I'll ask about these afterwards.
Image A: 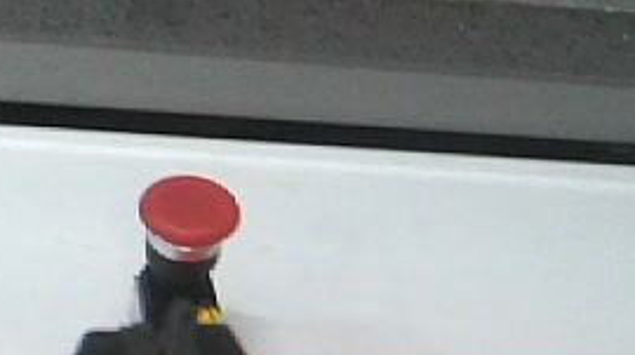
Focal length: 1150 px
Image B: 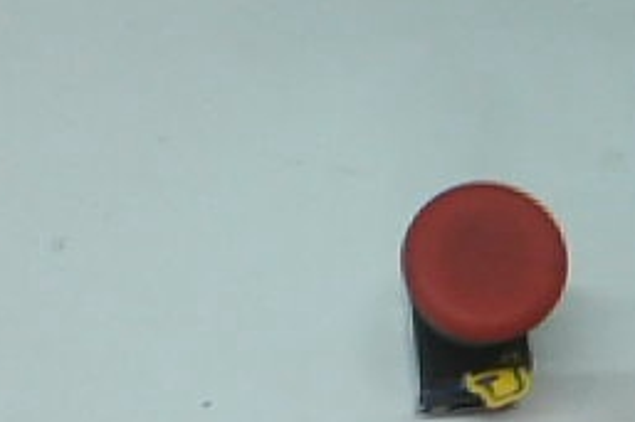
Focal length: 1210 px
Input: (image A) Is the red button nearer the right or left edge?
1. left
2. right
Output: 1
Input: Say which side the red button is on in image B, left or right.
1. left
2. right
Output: 2
